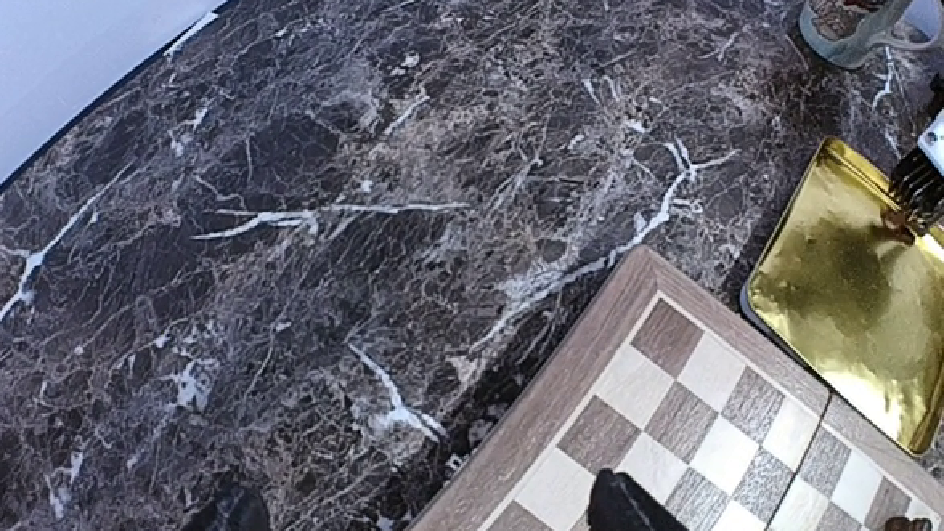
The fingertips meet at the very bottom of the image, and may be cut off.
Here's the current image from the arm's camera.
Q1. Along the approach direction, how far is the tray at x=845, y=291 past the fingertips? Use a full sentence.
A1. Measured along the approach axis, the fingertips are short of the tray at x=845, y=291 by 6.9 inches.

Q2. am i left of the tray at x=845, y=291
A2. Yes

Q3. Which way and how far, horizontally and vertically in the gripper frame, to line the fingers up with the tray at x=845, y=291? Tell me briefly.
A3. Move 10.7 inches right and 2.7 inches down.

